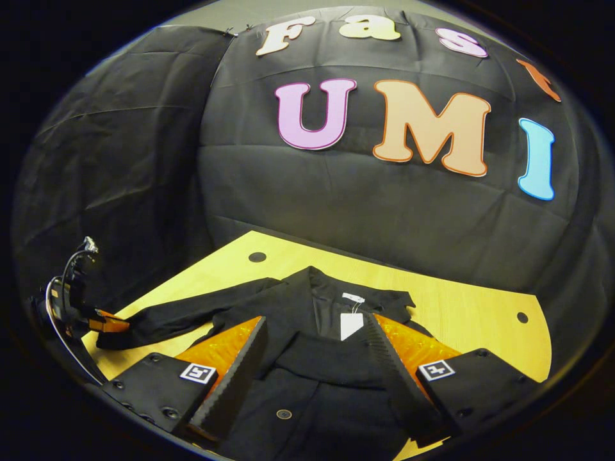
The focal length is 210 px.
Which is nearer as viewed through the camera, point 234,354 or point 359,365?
point 234,354

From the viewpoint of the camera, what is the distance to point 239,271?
553 mm

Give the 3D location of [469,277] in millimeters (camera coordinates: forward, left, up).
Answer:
(529, -533, -159)

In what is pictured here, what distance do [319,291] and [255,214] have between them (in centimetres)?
50.5

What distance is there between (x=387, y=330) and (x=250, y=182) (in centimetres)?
79.9

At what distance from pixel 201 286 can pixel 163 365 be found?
47.4 centimetres

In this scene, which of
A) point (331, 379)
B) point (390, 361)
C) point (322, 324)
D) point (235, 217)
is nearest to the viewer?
point (390, 361)

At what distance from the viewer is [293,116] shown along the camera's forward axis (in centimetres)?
63.4

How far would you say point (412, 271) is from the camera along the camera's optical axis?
0.63 metres

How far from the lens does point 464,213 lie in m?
0.49

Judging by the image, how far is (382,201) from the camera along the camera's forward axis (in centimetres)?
60.8

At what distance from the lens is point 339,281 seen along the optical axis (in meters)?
0.51

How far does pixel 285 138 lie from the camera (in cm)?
68.0

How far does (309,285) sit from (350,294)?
0.10 metres

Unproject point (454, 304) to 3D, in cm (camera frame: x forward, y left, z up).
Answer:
(41.5, -38.0, -20.5)

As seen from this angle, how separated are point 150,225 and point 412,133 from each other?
1.00m

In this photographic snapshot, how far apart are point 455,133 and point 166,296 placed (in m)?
0.90

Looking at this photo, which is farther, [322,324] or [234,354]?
[322,324]

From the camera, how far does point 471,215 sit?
1.588 feet

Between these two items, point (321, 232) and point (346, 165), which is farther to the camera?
point (321, 232)

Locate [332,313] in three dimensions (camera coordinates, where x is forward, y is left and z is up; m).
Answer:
(0.411, -0.053, -0.196)

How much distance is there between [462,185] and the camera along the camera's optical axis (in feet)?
1.55

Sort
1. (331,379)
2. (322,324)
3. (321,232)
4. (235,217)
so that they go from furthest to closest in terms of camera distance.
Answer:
(235,217) > (321,232) > (322,324) > (331,379)
